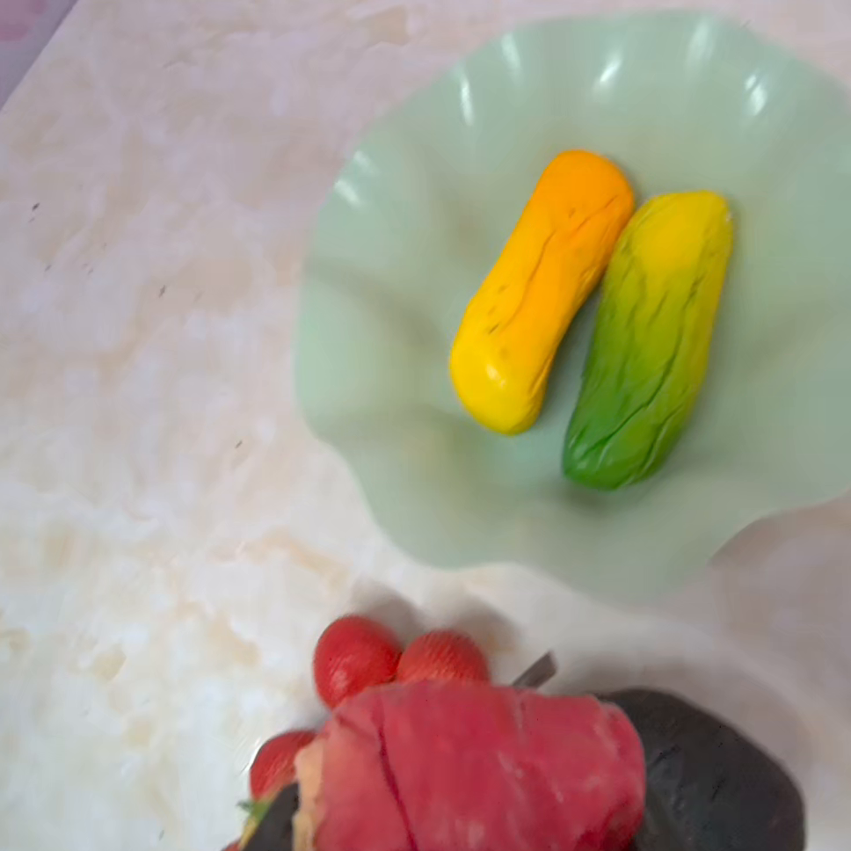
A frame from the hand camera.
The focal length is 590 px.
Ignoring how they appear in the image, which is bigger: the fruit bowl at column 666, row 91 or the yellow-green fruit at column 643, row 374? Answer in JSON. Answer: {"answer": "fruit bowl"}
To bring the yellow-green fruit at column 643, row 374 over to the fruit bowl at column 666, row 91, does the robot need to move it down or up in the image? Answer in JSON. Answer: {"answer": "up"}
Which way sideways should the fruit bowl at column 666, row 91 move so that it sits halfway across the photo horizontally? Answer in JSON. Answer: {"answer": "left"}
